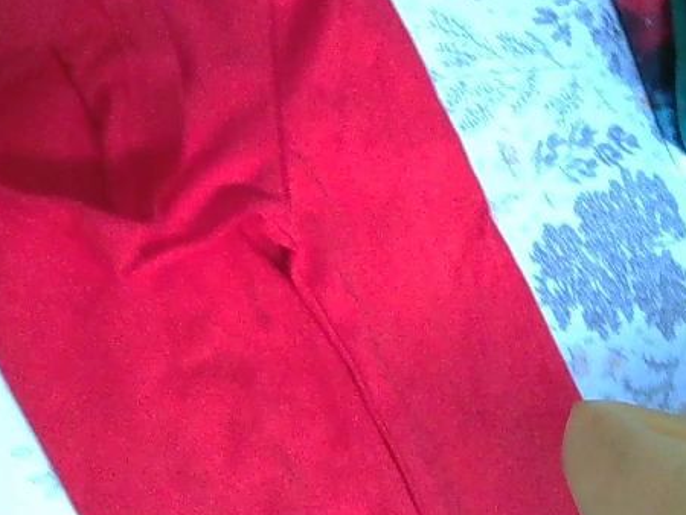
Looking at the image, is the red cloth at (x=226, y=153) situated on the gripper's left or right?
a: left b: right

a

Approach-axis distance from fingertips to the red cloth at (x=226, y=153), please.
a: 88 millimeters b: 156 millimeters c: 276 millimeters

b

